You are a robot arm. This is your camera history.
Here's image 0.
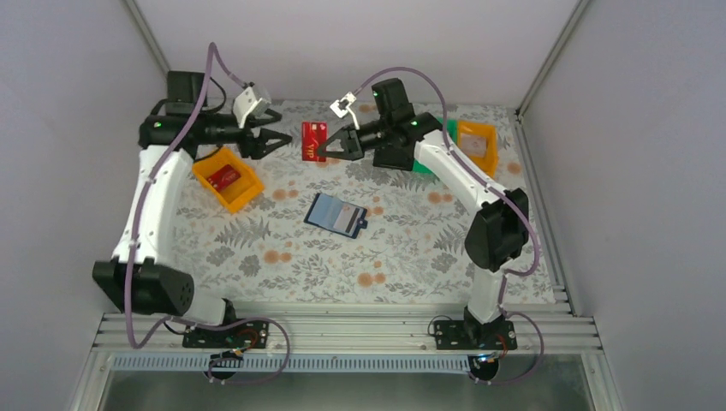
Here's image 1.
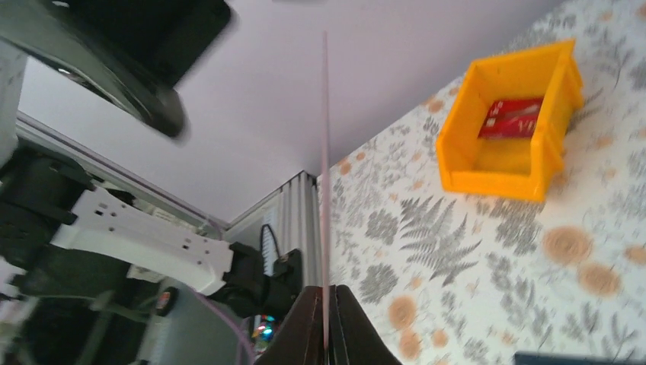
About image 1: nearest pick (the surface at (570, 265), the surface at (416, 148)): The surface at (570, 265)
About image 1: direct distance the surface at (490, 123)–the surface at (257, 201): 56 cm
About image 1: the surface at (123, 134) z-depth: 66 cm
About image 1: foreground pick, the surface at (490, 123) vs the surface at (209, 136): The surface at (490, 123)
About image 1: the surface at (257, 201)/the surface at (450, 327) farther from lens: The surface at (257, 201)
